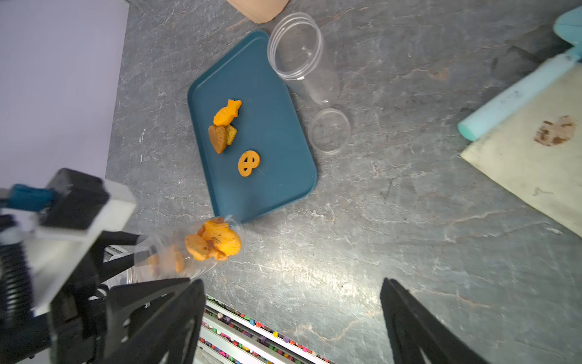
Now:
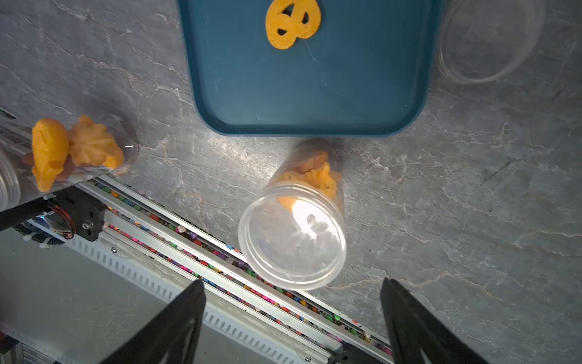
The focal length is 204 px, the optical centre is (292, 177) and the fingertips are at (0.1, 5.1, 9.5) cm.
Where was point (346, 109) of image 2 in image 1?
[285, 190]
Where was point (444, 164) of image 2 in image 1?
[353, 199]
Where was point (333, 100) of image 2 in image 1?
[277, 188]
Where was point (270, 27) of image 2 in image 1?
[240, 169]
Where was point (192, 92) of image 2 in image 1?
[214, 213]
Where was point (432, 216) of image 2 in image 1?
[368, 238]
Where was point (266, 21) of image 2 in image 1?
[238, 168]
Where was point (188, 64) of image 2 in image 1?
[211, 199]
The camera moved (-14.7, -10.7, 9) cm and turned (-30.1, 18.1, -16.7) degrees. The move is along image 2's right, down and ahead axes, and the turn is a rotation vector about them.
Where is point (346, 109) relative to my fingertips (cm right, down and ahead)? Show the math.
In image 1: (285, 190)
Lens distortion: small
Corrected for the turn = (285, 190) rotated by (30.1, -18.1, 16.7) degrees = (226, 59)
Disparity in x = 226 - 346 = -120 px
Pixels from centre = 226 - 292 = -66 px
Depth = (focal length × move right - pixels from centre × move ahead) / disparity = (204 × (-14.7) - (-66) × 9) / (-120) = (-2998.8 - (-594)) / (-120) = -2404.8 / (-120) = 20.0 cm
Right of the camera ≈ 5.3 cm
Down from the camera ≈ -6.2 cm
Offset = (right, down, depth) - fingertips = (5.3, -6.2, 20.0) - (0.1, 5.1, 9.5) = (5.2, -11.3, 10.5) cm
Is that point where the fingertips would close? no
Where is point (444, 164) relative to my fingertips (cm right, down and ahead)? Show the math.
In image 1: (353, 199)
Lens distortion: small
Corrected for the turn = (353, 199) rotated by (30.1, -18.1, 16.7) degrees = (295, 97)
Disparity in x = 295 - 444 = -149 px
Pixels from centre = 295 - 292 = 3 px
Depth = (focal length × move right - pixels from centre × move ahead) / disparity = (204 × (-14.7) - 3 × 9) / (-149) = (-2998.8 - 27) / (-149) = -3025.8 / (-149) = 20.3 cm
Right of the camera ≈ 15.1 cm
Down from the camera ≈ -1.1 cm
Offset = (right, down, depth) - fingertips = (15.1, -1.1, 20.3) - (0.1, 5.1, 9.5) = (15.0, -6.2, 10.8) cm
Is that point where the fingertips would close? no
